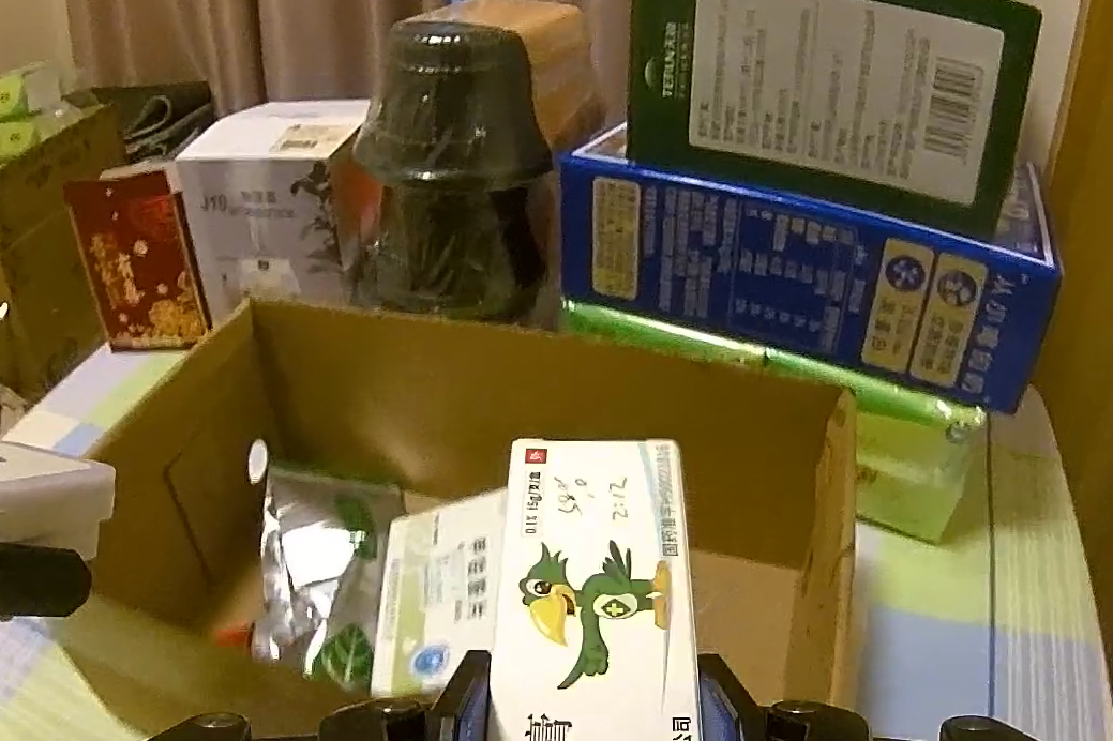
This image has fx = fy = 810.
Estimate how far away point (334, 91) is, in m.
1.424
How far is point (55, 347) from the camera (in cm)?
108.1
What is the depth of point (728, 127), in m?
0.376
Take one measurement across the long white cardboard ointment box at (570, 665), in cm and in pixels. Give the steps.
Actual size: about 3.3 cm
Opposite edges: (492, 664), (696, 668)
Apparent size = sqrt((696 - 492)^2 + (668 - 664)^2) = 204 px
